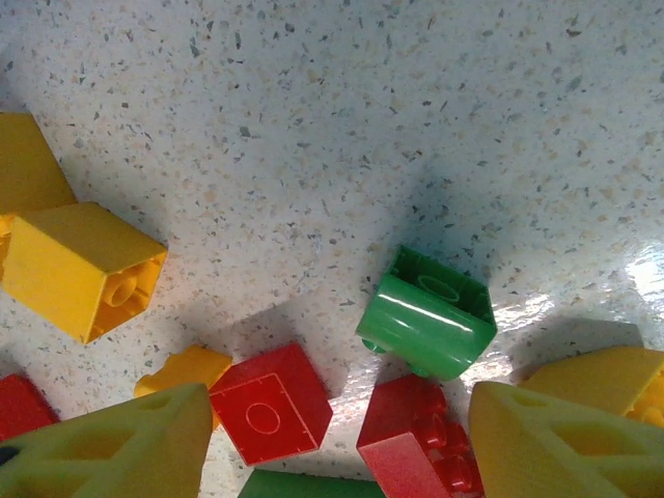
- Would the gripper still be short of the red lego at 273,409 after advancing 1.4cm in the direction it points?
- yes
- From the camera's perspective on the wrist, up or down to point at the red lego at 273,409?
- down
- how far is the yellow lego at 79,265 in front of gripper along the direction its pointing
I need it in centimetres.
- 4.6cm
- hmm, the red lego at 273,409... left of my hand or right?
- left
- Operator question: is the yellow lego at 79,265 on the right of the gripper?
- no
